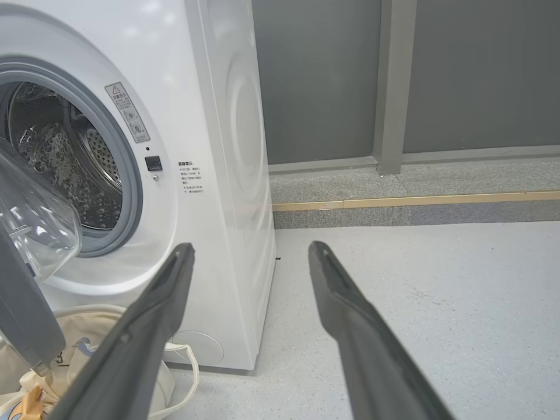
The dark grey wall at (463, 70) and pixel (314, 212) are 0.752 m apart.
The distance from the camera to pixel (452, 317) minus the distance to pixel (58, 69) comes out to 0.369 m.
From the viewpoint of this photo, the dark grey wall at (463, 70) is 1.097 m away.
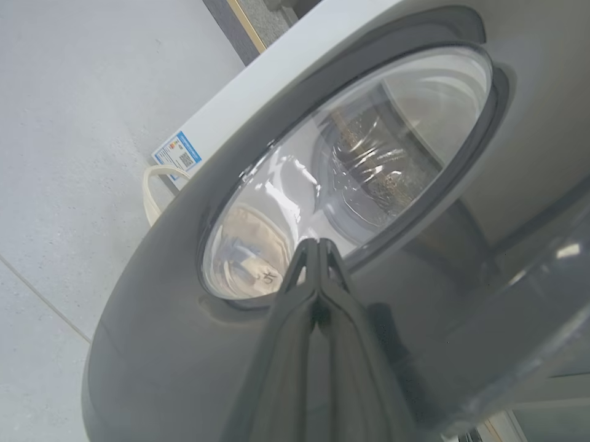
Pixel (10, 263) and pixel (59, 398) are 0.224 m apart.
The distance from the camera to pixel (88, 306) minus the distance to pixel (327, 35) comes out to 0.154 m.
From the viewpoint of this photo, pixel (59, 398) is 0.492 m away.
